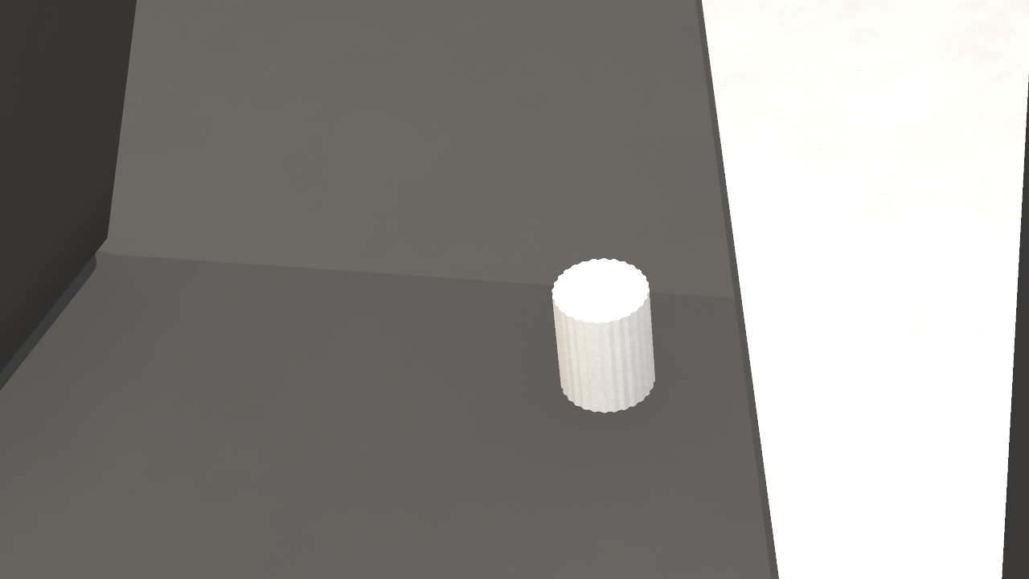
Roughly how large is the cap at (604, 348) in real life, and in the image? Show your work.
Real size ≈ 3.8 cm
Opposite edges: (598, 259), (609, 411)
Size in the image = sqrt((609 - 598)^2 + (411 - 259)^2) = 152 px
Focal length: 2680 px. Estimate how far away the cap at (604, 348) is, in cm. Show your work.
Depth = focal length * real size / size in the image = 2680 * 3.8 / 152 = 67.0 cm
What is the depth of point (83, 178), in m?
0.690
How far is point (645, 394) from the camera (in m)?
0.679
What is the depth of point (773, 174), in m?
2.130
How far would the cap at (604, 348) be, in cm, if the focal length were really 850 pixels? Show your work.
Depth = focal length * real size / size in the image = 850 * 3.8 / 152 = 21.2 cm
